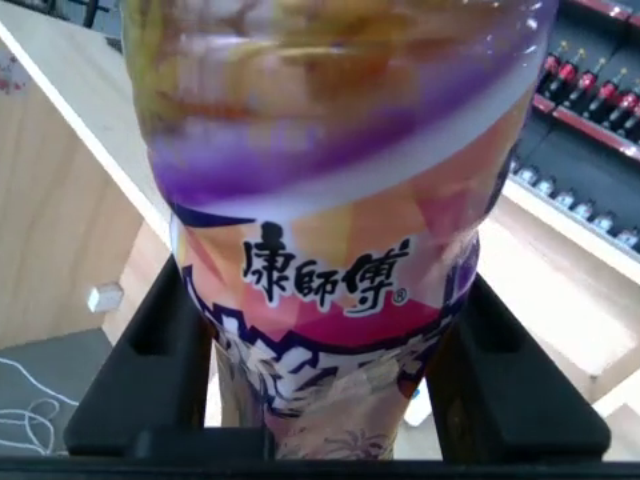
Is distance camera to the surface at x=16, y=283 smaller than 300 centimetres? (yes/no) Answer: yes
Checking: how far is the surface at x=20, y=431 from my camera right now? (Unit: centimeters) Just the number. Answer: 109.3
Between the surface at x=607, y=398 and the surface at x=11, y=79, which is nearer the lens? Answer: surface at x=607, y=398
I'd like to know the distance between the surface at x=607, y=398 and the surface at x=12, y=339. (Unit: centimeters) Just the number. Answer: 143.8
